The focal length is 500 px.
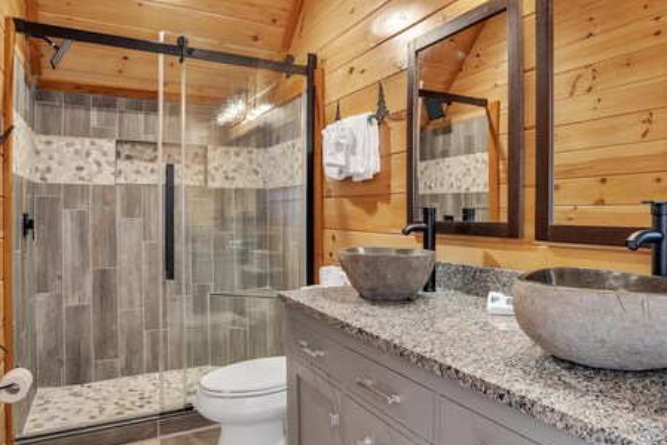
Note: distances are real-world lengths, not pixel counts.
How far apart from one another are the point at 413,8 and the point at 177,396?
2332mm

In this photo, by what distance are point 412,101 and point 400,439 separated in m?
1.35

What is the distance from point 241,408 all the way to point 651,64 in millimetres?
1871

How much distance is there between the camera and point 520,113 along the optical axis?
1508 millimetres

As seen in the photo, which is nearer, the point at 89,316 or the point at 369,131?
the point at 369,131

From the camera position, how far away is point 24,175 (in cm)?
301

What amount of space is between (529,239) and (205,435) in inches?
81.2

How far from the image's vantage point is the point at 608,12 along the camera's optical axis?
126 centimetres

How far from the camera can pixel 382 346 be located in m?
1.18

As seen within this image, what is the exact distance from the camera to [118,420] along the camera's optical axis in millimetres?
2768

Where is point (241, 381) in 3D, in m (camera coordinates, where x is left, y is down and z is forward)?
(0.39, 0.69, 2.23)

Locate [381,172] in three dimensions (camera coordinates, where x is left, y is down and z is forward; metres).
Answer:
(-0.23, -0.23, 2.33)

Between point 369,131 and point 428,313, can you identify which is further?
point 369,131

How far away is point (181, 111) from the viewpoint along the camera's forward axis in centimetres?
284

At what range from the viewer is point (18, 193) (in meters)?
2.74

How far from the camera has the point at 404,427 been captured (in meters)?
1.12

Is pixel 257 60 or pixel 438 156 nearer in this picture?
pixel 438 156

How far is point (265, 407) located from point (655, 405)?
1.67 meters

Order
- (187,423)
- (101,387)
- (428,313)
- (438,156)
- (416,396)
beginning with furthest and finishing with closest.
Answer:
(101,387)
(187,423)
(438,156)
(428,313)
(416,396)

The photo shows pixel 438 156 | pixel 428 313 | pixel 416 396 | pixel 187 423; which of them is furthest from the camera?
pixel 187 423

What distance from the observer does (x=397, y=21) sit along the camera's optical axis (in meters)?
2.18

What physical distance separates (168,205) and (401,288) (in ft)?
5.41

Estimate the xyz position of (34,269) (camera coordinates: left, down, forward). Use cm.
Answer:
(188, 30, 344)
